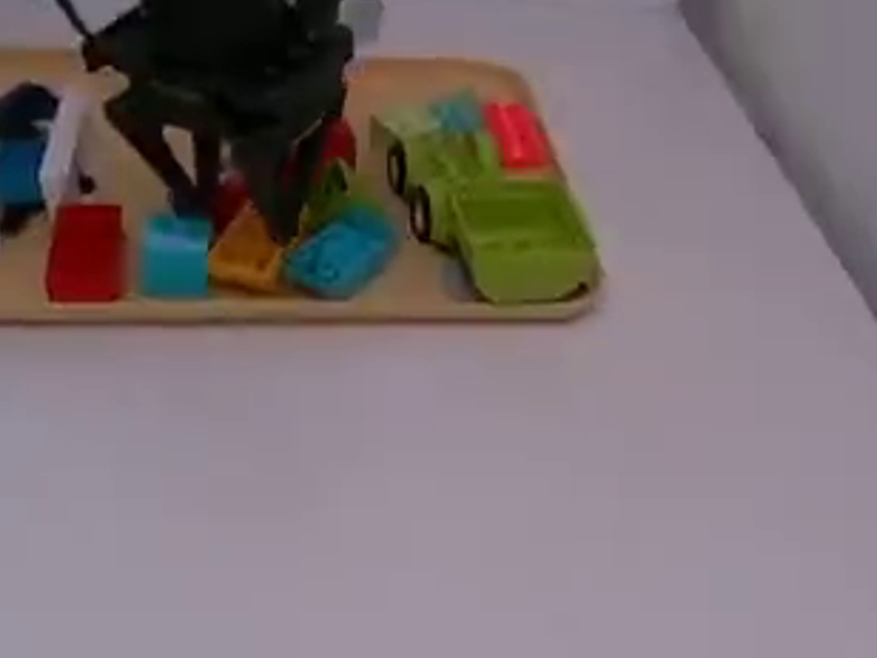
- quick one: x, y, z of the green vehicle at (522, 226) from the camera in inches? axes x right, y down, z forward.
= (1.7, -2.6, 23.2)
